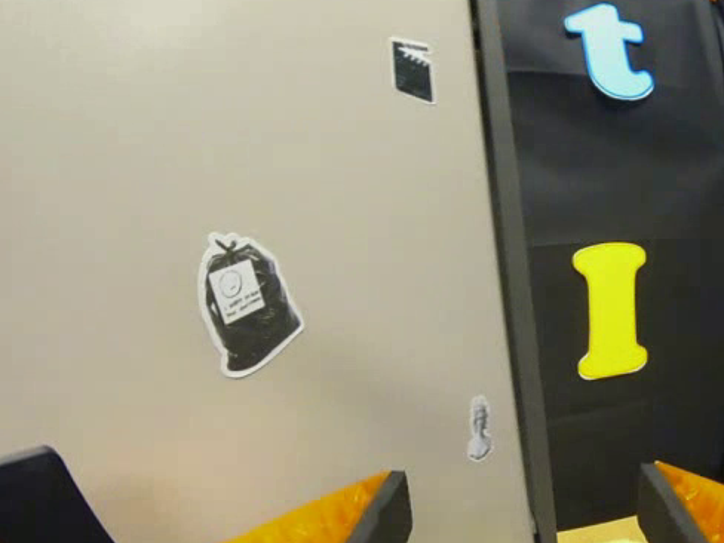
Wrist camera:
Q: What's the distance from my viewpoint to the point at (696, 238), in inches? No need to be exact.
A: ~33 in
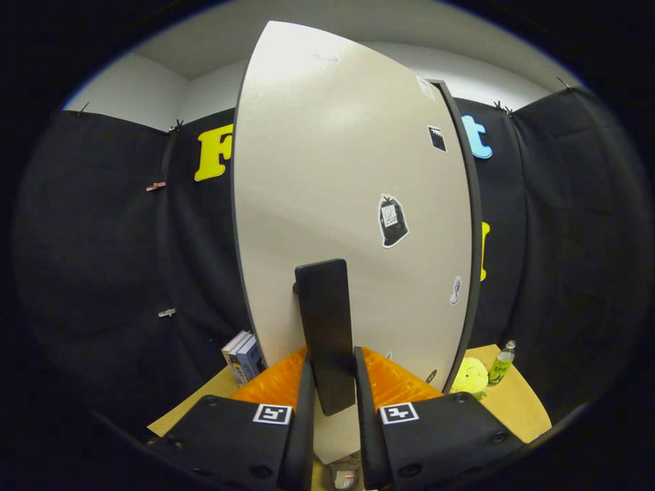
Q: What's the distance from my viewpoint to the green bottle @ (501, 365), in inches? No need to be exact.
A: ~17 in
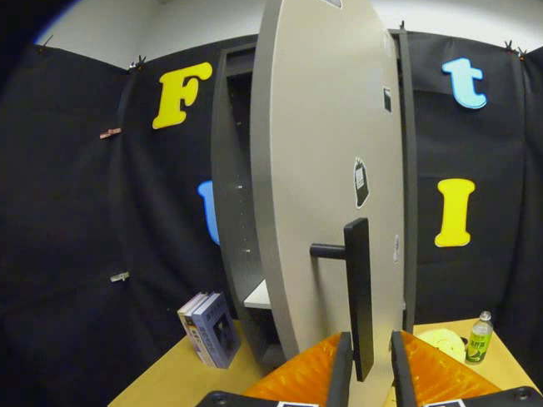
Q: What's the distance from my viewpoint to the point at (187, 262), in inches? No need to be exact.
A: ~44 in
